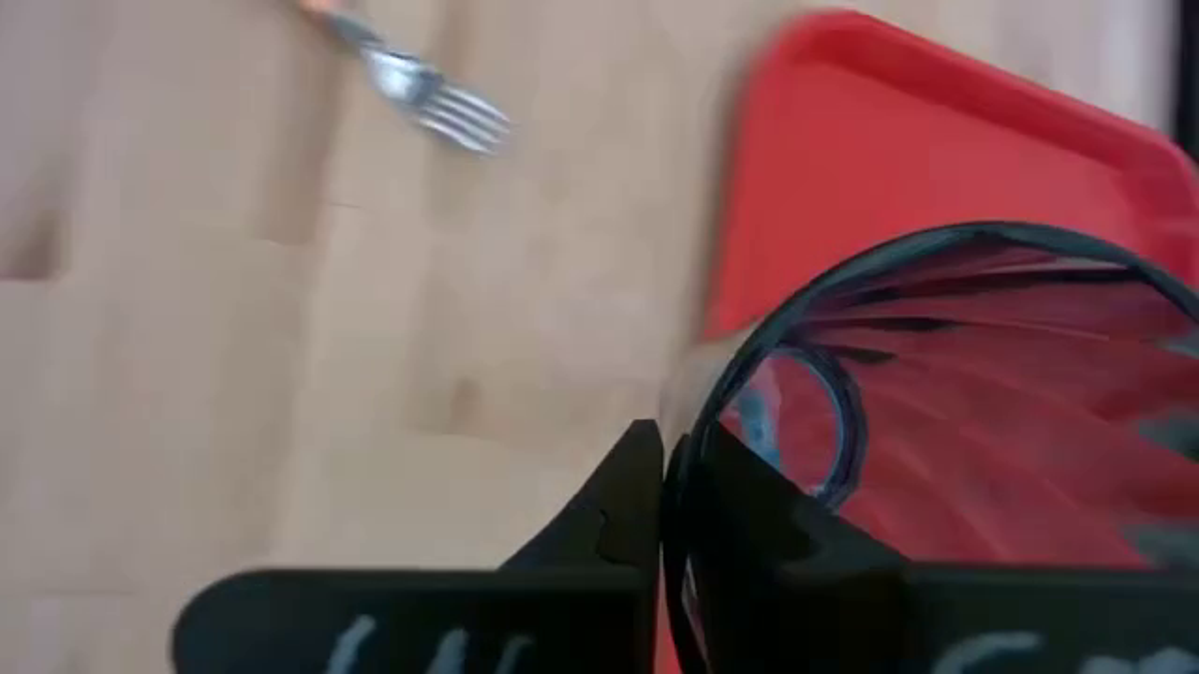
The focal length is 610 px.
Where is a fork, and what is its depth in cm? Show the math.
Pixel: (443, 105)
Edge pixels: (390, 98), (416, 58)
Size in the image = √((416 − 390)² + (98 − 58)²) = 48 px
True size ≈ 2.3 cm
Depth = focal length × true size ÷ size in the image = 610 × 2.3 ÷ 48 = 29.2 cm
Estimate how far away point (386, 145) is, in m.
0.276
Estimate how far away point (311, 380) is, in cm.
26.6
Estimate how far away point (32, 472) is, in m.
0.237
